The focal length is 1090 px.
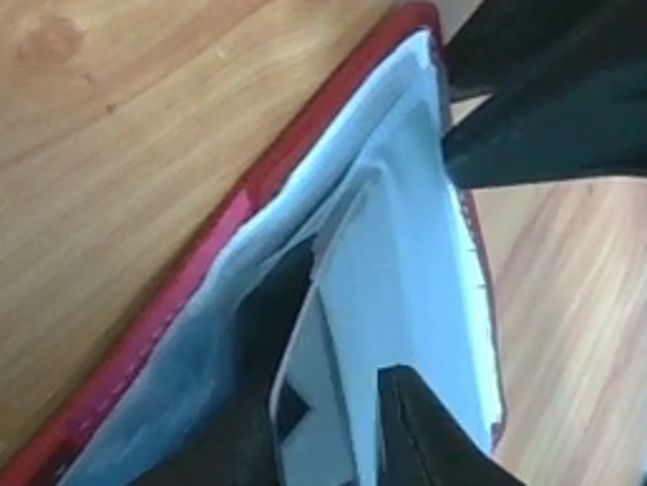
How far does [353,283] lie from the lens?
0.164 metres

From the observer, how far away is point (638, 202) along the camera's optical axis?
35.5cm

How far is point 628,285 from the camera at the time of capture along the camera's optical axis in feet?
1.166

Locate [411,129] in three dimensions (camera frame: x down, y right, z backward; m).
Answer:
(-0.019, 0.015, -0.179)

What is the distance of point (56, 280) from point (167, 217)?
0.065 feet

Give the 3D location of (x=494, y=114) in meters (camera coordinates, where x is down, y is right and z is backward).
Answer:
(-0.020, 0.027, -0.171)

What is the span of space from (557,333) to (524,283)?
0.117 feet

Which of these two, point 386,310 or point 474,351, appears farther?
point 474,351

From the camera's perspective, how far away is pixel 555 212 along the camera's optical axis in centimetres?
27.6

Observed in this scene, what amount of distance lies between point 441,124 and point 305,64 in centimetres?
3.8

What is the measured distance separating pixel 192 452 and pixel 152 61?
0.153ft

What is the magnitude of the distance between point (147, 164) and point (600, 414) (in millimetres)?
250

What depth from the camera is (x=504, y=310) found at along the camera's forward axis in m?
0.251

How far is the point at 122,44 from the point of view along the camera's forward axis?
0.398 feet

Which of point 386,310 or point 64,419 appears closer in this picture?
point 64,419

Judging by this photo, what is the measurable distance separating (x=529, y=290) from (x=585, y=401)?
0.250ft

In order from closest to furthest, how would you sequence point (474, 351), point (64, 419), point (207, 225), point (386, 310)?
1. point (64, 419)
2. point (207, 225)
3. point (386, 310)
4. point (474, 351)

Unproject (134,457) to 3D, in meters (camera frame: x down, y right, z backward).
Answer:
(0.026, -0.022, -0.130)

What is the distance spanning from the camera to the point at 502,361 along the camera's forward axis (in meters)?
0.252

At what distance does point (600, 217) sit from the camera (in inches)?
12.36

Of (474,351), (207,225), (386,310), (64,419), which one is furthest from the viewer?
(474,351)

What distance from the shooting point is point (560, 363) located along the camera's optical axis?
0.975 ft
